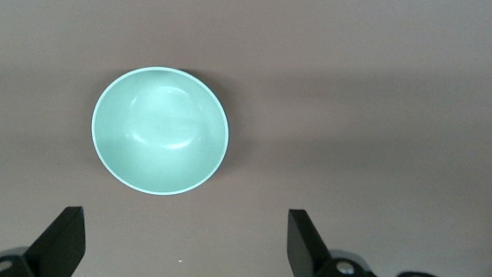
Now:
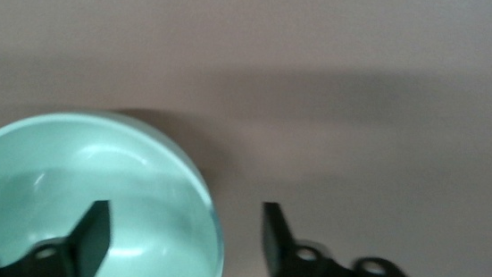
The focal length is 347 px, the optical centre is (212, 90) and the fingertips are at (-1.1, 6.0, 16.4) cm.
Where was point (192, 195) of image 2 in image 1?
[215, 111]
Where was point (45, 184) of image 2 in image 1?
[136, 106]
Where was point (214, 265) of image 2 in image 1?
[223, 146]
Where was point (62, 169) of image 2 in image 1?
[143, 98]
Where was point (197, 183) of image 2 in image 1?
[219, 105]
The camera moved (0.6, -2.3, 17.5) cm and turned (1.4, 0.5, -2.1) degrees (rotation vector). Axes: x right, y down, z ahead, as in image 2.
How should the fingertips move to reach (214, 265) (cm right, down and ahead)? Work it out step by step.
In image 1: (223, 146)
Lens distortion: small
With the camera's turn undone = (223, 146) rotated by (-1.4, -0.5, 2.1) degrees = (218, 155)
Disparity in y = 155 − 265 = -110 px
Pixels from centre = 155 − 90 = 65 px
Depth = (focal length × move down − pixels from centre × move ahead) / disparity = (347 × (-2.3) − 65 × 17.5) / (-110) = (-798.1 − 1137.5) / (-110) = -1935.6 / (-110) = 17.6 cm
Right of the camera = (x − centre x) × depth / focal length = (214 − 212) × 17.6 / 347 = 0.1 cm
Down from the camera = (y − centre y) × depth / focal length = (265 − 90) × 17.6 / 347 = 8.9 cm
Offset = (right, down, depth) − fingertips = (0.1, 8.9, 17.6) − (-1.1, 6.0, 16.4) = (1.2, 2.9, 1.2) cm
Would closing now pinch that exact spot? no
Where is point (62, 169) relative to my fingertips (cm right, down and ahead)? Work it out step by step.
In image 1: (143, 98)
Lens distortion: small
With the camera's turn undone = (143, 98) rotated by (-1.4, -0.5, 2.1) degrees = (139, 104)
Disparity in x = 139 − 62 = 77 px
Pixels from centre = 139 − 212 = -73 px
Depth = (focal length × move right − pixels from centre × move ahead) / disparity = (347 × 0.6 − (-73) × 17.5) / 77 = (208.2 − (-1277.5)) / 77 = 1485.7 / 77 = 19.3 cm
Right of the camera = (x − centre x) × depth / focal length = (62 − 212) × 19.3 / 347 = -8.3 cm
Down from the camera = (y − centre y) × depth / focal length = (169 − 90) × 19.3 / 347 = 4.4 cm
Offset = (right, down, depth) − fingertips = (-8.3, 4.4, 19.3) − (-1.1, 6.0, 16.4) = (-7.2, -1.6, 2.9) cm
Would closing now pinch that exact spot? no
